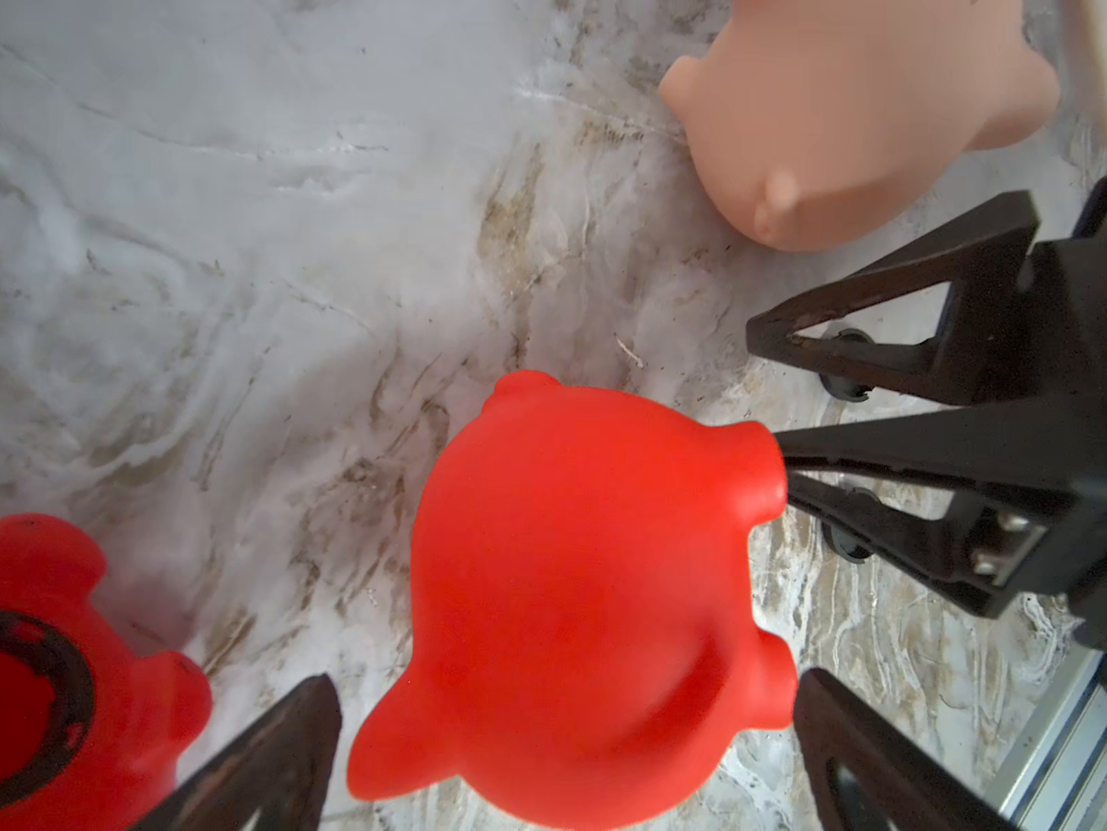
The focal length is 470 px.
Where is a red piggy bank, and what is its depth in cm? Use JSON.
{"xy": [593, 670], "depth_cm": 10.2}
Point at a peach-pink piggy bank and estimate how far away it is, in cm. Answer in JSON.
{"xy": [833, 102], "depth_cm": 15.0}
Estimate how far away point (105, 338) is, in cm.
16.2
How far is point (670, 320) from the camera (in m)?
0.221
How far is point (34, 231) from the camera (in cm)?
15.8
